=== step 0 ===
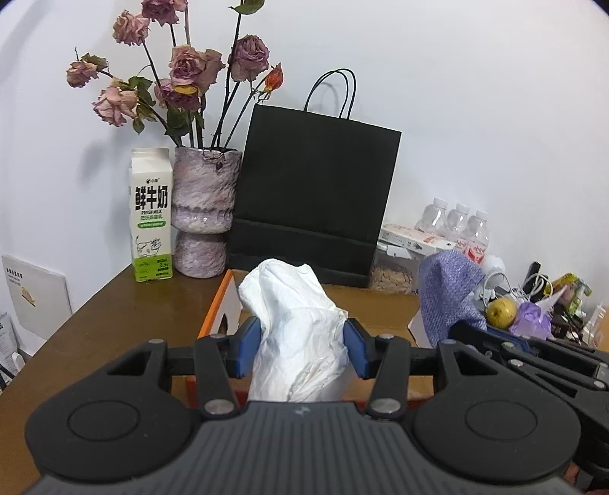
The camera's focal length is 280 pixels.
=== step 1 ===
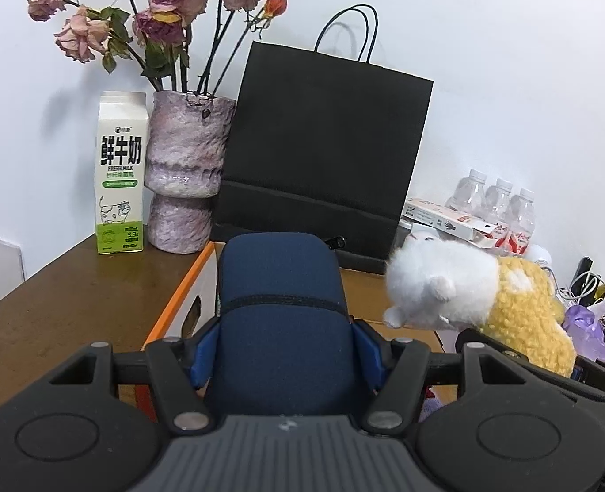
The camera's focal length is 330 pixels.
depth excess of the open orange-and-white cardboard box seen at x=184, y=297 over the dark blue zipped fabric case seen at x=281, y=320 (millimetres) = 143
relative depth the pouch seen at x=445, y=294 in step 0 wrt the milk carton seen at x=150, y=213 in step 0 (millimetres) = -272
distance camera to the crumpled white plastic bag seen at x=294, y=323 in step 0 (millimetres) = 137
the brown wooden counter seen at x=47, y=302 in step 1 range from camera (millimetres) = 293
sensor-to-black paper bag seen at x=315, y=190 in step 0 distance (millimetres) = 465
